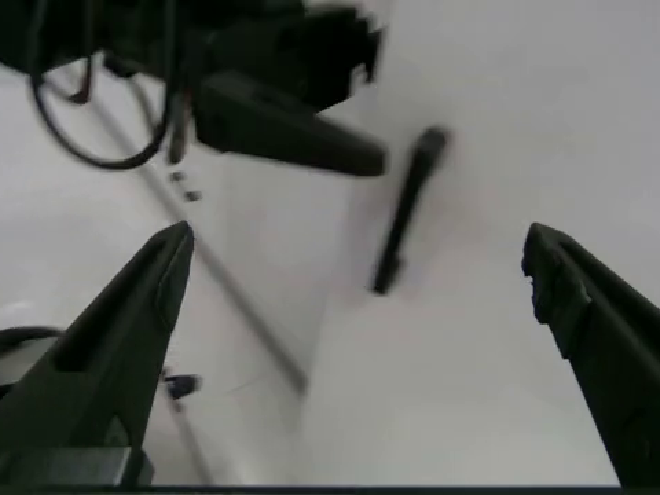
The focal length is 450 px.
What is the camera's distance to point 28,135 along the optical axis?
1362mm

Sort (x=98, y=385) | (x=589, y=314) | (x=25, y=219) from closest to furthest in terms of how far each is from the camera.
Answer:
(x=98, y=385) → (x=589, y=314) → (x=25, y=219)

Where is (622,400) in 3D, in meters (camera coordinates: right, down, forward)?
(0.055, 0.029, 0.083)

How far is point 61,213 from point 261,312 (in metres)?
0.611

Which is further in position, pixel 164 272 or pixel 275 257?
pixel 275 257

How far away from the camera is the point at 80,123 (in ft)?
4.694

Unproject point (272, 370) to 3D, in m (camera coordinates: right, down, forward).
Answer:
(-0.112, 0.238, 0.859)

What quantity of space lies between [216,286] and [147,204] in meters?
0.347

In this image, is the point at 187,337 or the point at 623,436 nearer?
the point at 623,436

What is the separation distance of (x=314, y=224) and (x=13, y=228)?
0.890m

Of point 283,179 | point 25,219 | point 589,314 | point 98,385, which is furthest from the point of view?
point 25,219

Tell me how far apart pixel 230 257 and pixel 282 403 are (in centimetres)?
34.4

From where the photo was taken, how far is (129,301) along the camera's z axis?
9.1 centimetres

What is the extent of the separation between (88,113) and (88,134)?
132 mm

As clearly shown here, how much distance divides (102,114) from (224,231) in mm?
828

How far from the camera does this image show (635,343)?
8.1 cm

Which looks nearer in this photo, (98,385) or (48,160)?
(98,385)

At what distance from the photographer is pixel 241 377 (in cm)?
85.1

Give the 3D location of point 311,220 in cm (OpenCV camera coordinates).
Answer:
(-2.8, -3.6, 61.5)

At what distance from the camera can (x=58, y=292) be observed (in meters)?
0.958

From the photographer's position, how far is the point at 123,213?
114.0cm

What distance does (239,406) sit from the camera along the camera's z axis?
813mm

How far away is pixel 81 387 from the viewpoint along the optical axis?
0.071 m
